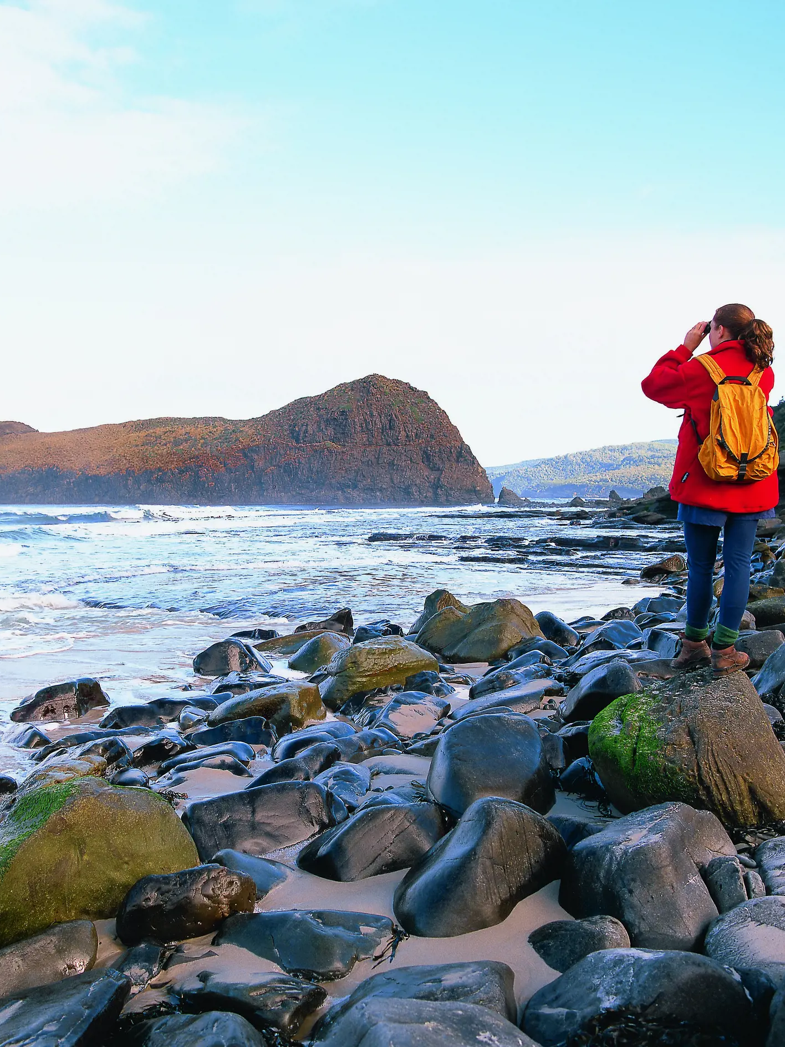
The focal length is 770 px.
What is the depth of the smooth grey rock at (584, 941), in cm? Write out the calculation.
Edge pixels: (538, 953), (621, 922)
True size ≈ 25.6 cm
Apparent size = √((621 − 538)² + (953 − 922)²) = 89 px
Depth = focal length × true size ÷ apparent size = 770 × 25.6 ÷ 89 = 221.5 cm
